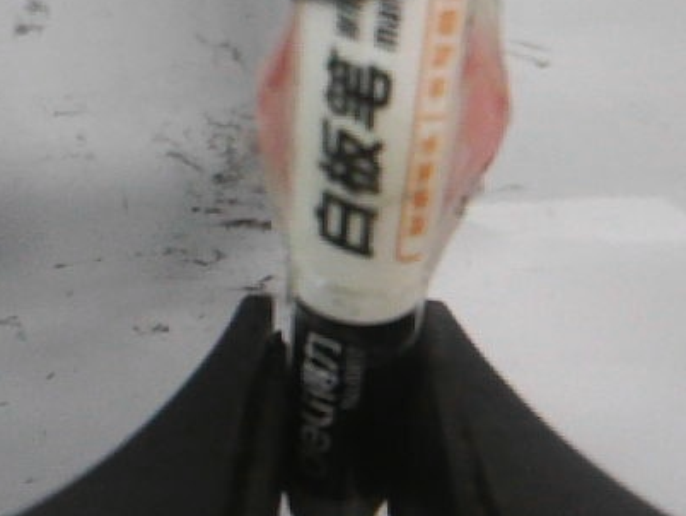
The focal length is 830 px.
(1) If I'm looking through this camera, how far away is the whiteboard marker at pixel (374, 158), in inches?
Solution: approx. 3.5 in
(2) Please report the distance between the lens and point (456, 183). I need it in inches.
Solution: approx. 4.0 in
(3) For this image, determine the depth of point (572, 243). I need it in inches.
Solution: approx. 6.2 in
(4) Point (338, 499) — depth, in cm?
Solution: approx. 11.6 cm
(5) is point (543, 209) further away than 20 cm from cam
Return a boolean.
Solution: false
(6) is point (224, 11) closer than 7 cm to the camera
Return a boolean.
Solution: false
